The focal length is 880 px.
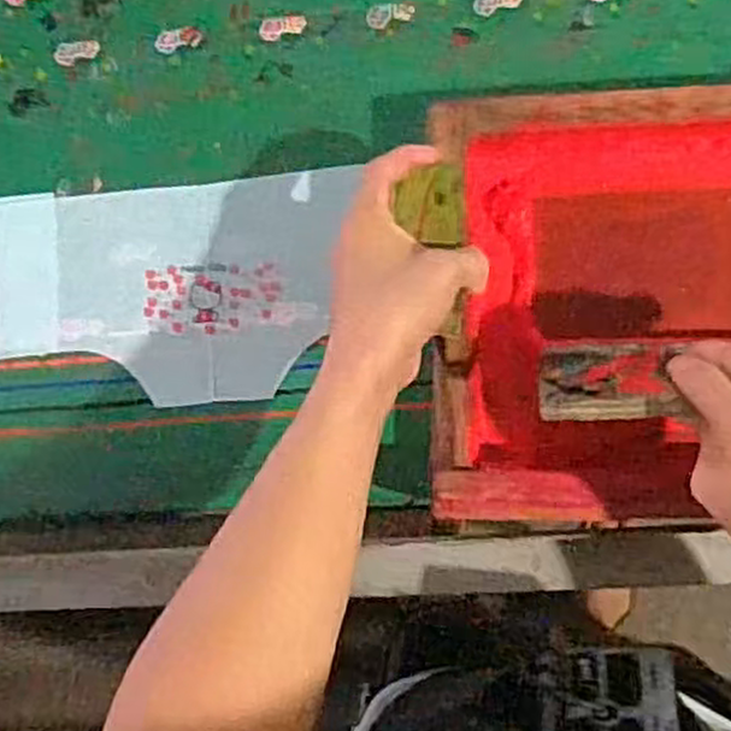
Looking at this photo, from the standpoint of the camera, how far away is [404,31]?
60.7 centimetres

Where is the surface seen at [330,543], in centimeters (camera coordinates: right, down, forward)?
(-1.7, 8.9, 44.3)

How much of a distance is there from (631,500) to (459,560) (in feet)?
0.416

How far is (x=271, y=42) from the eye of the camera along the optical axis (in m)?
0.626

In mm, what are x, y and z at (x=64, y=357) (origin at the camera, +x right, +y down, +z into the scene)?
(-213, -6, 642)

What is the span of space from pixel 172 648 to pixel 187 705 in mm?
30

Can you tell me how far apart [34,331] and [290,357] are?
0.615 ft

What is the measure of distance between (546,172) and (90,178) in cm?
32.2

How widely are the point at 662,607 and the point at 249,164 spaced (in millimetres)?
980

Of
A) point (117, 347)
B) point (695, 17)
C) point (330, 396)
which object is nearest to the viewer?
point (330, 396)

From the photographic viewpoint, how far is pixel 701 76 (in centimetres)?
56.4

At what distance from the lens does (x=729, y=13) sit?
1.846 feet

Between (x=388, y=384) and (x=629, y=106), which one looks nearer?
(x=388, y=384)

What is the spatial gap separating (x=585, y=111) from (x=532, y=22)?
9.3 cm

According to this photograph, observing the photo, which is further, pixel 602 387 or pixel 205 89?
pixel 205 89

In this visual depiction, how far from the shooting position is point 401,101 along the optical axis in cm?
60.7

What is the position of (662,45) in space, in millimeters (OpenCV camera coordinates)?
(197, -212, 570)

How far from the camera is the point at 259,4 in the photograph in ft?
2.058

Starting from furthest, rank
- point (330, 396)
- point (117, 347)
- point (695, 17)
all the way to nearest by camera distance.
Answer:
point (117, 347) → point (695, 17) → point (330, 396)

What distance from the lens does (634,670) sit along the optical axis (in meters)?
0.461

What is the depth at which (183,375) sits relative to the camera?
2.030ft

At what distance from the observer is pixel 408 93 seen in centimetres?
60.6

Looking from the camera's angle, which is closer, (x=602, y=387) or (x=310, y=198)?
(x=602, y=387)
